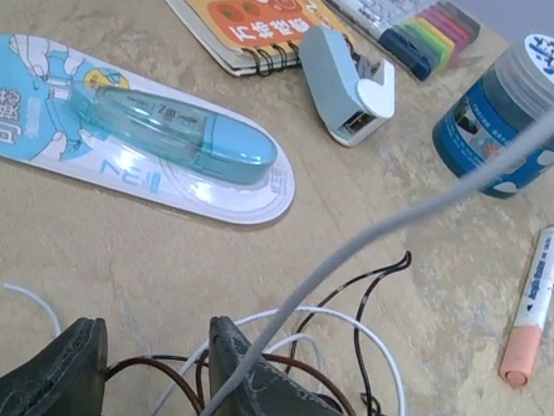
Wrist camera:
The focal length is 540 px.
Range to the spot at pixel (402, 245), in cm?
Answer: Seen from the camera, the spot at pixel (402, 245) lies at a depth of 28.5 cm.
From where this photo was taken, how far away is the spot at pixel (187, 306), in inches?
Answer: From the lens, the spot at pixel (187, 306) is about 8.1 in away.
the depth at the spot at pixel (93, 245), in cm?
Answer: The spot at pixel (93, 245) sits 20.3 cm from the camera.
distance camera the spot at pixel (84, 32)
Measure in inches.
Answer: The camera sees the spot at pixel (84, 32) at a depth of 10.8 in.
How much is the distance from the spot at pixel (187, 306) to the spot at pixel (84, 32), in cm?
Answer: As the crow flies, the spot at pixel (187, 306) to the spot at pixel (84, 32) is 16.2 cm.
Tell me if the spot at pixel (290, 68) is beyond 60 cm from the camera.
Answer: No.
